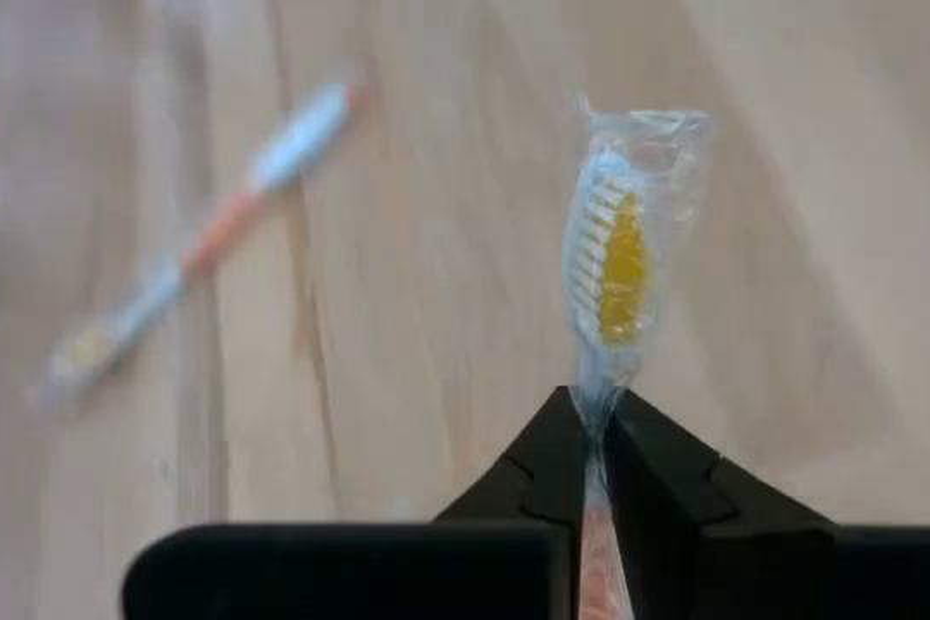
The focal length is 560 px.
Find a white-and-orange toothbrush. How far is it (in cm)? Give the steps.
Location: (92, 350)
Opposite edges: (35, 404), (366, 81)
Apparent span = sqrt((366 - 35)^2 + (404 - 81)^2) = 462 px
True span: about 21.4 cm
Depth = focal length * true span / apparent span = 560 * 21.4 / 462 = 25.9 cm
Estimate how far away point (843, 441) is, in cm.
16.7
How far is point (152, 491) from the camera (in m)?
0.22
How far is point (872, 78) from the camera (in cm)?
20.0
